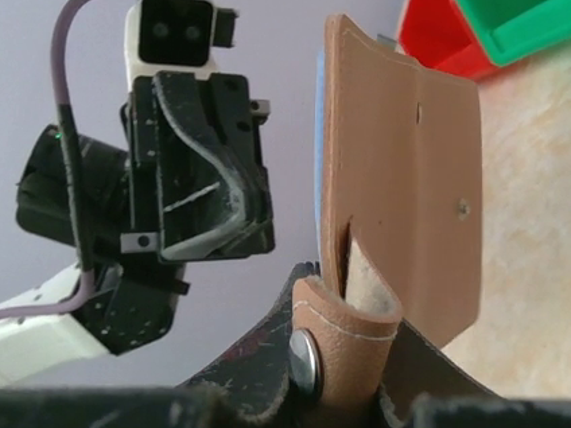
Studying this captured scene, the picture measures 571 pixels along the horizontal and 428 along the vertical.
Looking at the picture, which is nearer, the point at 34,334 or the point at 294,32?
the point at 34,334

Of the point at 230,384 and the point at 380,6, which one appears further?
the point at 380,6

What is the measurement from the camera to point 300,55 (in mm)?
872

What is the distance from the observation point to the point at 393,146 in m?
0.141

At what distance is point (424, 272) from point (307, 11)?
0.779m

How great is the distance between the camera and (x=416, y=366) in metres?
0.082

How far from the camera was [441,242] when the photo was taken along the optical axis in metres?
0.173

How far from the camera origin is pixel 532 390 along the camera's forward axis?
35.2cm

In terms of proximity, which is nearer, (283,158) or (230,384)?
(230,384)

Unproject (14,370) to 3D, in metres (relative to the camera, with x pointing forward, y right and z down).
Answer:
(0.474, -0.205, 0.119)

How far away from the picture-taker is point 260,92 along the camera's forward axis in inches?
33.88

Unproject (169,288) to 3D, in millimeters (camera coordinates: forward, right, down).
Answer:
(411, -78, 51)

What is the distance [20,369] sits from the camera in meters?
0.471

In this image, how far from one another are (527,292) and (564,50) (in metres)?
0.184

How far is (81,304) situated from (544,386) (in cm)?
31.1

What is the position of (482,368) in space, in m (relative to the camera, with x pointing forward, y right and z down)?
(0.410, 0.143, 0.111)

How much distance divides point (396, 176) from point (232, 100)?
19.3 cm

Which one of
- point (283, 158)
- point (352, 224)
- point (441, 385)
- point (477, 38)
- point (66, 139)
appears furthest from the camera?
point (283, 158)

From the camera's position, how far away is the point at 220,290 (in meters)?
0.856

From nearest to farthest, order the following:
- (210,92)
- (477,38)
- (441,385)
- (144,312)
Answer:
(441,385)
(210,92)
(144,312)
(477,38)

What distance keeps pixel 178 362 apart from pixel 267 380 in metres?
0.803

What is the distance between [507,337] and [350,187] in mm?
321

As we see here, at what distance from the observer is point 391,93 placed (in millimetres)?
138
